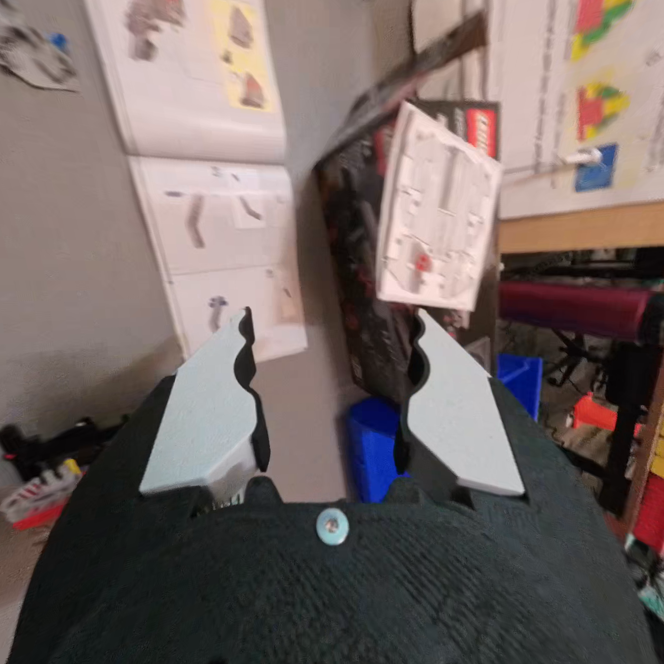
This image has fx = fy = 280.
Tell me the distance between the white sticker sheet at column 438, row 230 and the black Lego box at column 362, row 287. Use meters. approximately 0.098 metres
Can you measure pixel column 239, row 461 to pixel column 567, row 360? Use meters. approximately 2.627 metres
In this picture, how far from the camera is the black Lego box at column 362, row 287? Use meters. approximately 0.286 metres
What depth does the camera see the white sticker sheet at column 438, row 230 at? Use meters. approximately 0.205 metres
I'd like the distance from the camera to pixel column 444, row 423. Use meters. approximately 0.073 metres
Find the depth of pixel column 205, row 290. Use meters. approximately 0.263 metres
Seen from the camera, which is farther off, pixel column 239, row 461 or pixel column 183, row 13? pixel column 183, row 13
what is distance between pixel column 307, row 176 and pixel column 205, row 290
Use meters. approximately 0.157 metres
